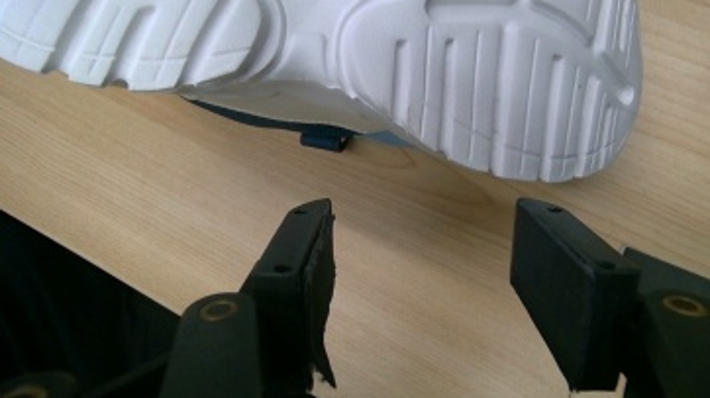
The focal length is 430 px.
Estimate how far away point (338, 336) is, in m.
0.202
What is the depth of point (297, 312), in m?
0.073
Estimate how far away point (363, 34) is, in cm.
12.4
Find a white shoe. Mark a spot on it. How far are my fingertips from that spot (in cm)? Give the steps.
Where the fingertips would meet: pixel (421, 224), depth ≈ 11.2 cm
White shoe: pixel (469, 57), depth ≈ 13.0 cm
Ahead = object depth - fingertip depth = 13.0 - 11.2 = 1.8 cm
Right of the fingertips ≈ 1.6 cm
Down from the fingertips ≈ -5.0 cm
Straight-line distance = √(ahead² + right² + down²) = √(1.8² + 1.6² + (-5.0)²) = 5.5 cm
